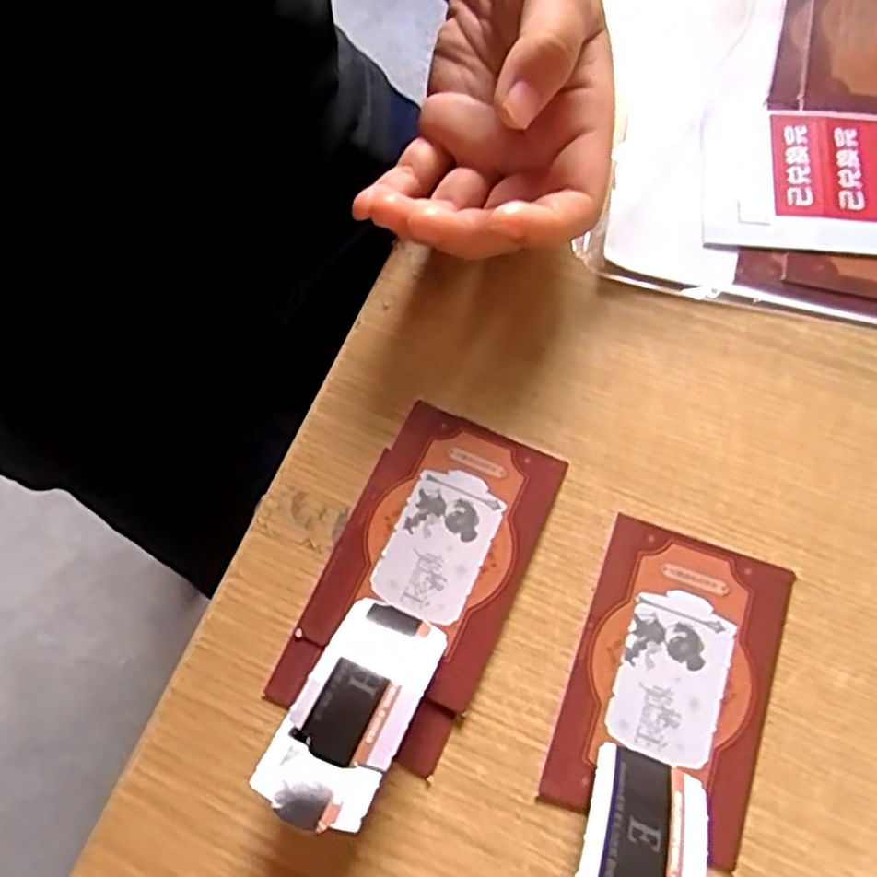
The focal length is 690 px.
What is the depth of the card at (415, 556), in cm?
21.1
